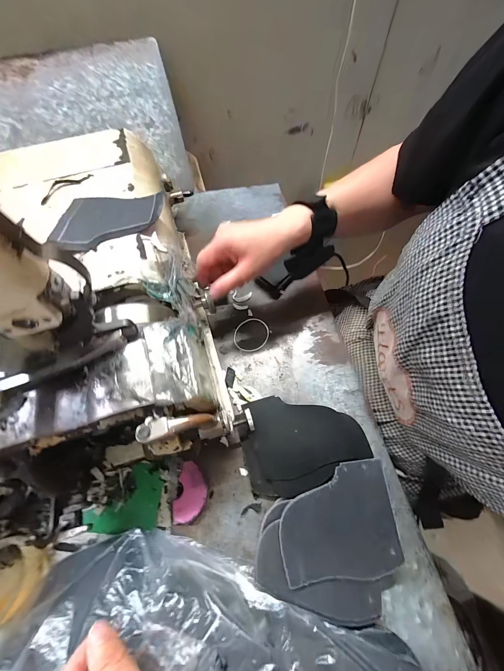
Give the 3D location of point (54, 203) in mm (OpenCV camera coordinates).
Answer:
(-245, -164, 325)

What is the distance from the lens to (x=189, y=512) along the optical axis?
0.277m

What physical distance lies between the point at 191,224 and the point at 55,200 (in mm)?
225

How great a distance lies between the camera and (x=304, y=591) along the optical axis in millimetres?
231

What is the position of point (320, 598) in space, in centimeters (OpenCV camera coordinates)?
(6.0, 23.0, 23.0)

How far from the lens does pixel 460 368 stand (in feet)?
0.622

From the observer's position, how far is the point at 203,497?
0.934 ft

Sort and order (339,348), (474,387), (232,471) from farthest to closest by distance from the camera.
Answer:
(339,348)
(232,471)
(474,387)

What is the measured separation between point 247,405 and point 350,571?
18.0cm

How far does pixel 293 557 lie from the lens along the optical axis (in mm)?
243

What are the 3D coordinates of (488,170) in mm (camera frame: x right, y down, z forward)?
(156, -109, 174)

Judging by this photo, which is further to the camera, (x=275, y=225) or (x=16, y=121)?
(x=16, y=121)

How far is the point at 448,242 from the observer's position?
19.6cm

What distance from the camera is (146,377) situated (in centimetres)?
21.3

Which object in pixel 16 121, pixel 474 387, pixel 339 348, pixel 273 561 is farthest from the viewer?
pixel 16 121

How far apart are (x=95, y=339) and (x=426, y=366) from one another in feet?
0.895

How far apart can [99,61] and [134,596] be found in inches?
29.71

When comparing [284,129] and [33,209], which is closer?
[33,209]

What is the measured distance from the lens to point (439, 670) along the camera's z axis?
222mm

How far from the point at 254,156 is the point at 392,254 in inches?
23.86

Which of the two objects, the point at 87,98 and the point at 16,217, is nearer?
the point at 16,217

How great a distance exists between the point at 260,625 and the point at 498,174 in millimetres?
370

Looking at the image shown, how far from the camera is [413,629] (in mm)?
233
